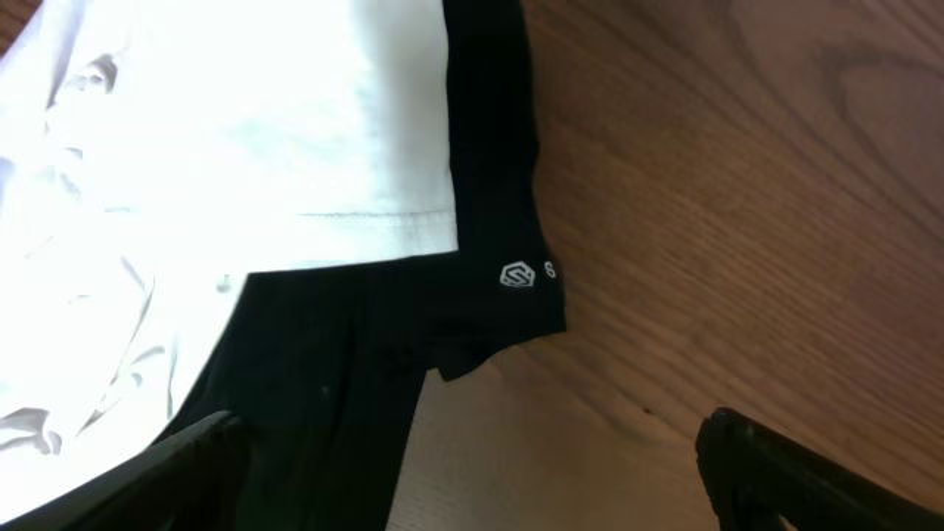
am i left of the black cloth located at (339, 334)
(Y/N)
N.
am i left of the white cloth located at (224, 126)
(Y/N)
N.
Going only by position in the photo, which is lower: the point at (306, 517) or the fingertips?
The point at (306, 517).
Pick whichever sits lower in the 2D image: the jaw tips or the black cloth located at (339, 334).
The jaw tips.
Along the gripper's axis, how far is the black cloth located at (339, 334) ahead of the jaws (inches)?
5.0 in.
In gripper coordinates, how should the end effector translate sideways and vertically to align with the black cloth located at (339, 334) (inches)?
Left by 2.6 in, down by 2.5 in.
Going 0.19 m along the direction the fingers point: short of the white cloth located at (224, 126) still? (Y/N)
N.
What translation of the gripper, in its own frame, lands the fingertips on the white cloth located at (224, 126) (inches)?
Left by 4.5 in, up by 1.3 in, forward by 6.0 in.
